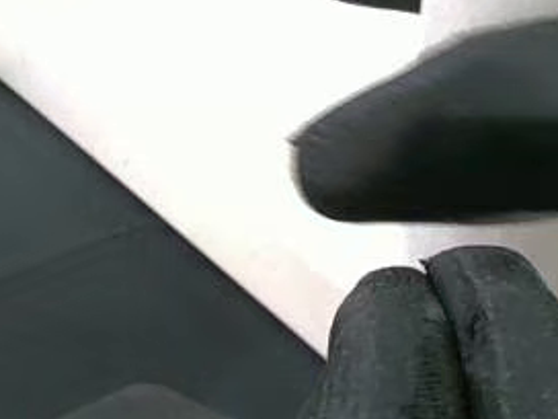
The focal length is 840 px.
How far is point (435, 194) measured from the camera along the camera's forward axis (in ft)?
0.343

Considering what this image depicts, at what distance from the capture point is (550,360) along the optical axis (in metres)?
0.067

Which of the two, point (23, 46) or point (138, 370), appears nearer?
point (138, 370)

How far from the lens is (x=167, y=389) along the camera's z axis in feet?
0.763

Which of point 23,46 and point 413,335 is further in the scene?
point 23,46

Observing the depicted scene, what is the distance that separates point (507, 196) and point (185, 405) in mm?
146

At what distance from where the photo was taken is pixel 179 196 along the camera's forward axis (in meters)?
0.283

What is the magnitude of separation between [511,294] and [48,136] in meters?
0.299

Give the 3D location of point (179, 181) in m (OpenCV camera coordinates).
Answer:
(-0.032, -0.009, 0.280)

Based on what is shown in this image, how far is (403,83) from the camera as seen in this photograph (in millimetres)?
103

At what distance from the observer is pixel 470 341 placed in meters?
0.073

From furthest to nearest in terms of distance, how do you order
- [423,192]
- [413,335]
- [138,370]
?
[138,370]
[423,192]
[413,335]

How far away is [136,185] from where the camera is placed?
1.014 feet

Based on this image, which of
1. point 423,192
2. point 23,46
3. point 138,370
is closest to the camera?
point 423,192

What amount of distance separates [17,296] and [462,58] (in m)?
0.203

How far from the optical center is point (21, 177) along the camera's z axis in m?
0.326

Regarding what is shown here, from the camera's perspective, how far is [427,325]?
0.257 feet

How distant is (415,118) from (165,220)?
0.207 meters

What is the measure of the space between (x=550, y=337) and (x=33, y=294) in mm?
224

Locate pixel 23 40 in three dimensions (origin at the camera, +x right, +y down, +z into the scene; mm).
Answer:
(-106, -71, 362)

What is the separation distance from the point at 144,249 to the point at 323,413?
0.729ft

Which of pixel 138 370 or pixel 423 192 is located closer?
pixel 423 192

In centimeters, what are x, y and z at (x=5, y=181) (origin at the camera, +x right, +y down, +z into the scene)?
(-10.2, -1.1, 32.5)
